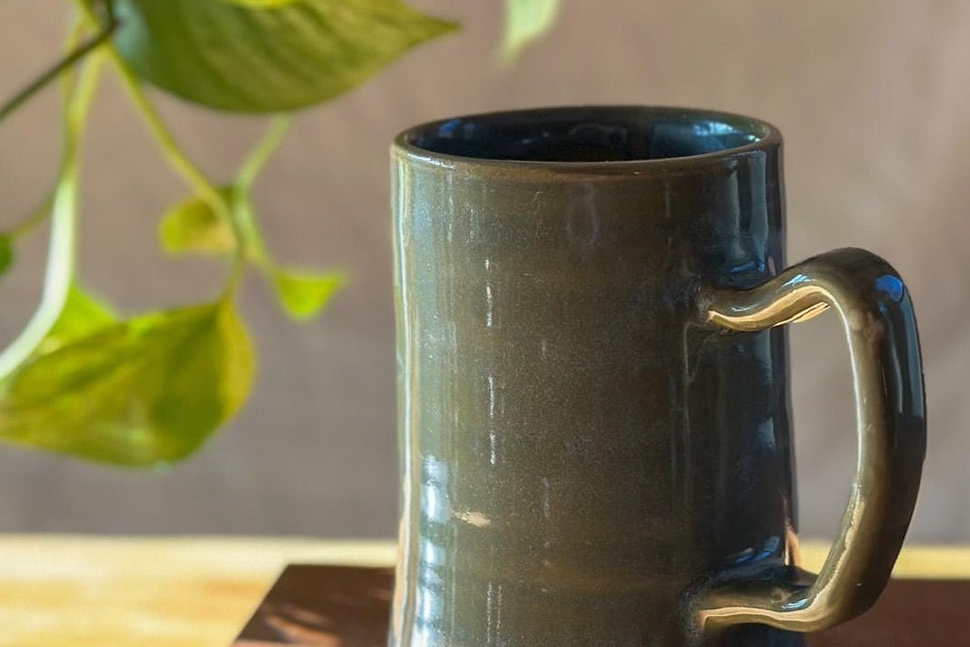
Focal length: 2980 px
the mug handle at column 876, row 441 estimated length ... 0.078m
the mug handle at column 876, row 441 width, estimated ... 0.052m
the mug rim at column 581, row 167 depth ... 0.624m
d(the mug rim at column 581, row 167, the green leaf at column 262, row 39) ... 0.150m
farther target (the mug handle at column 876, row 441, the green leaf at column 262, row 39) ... the green leaf
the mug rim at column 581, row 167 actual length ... 0.084m
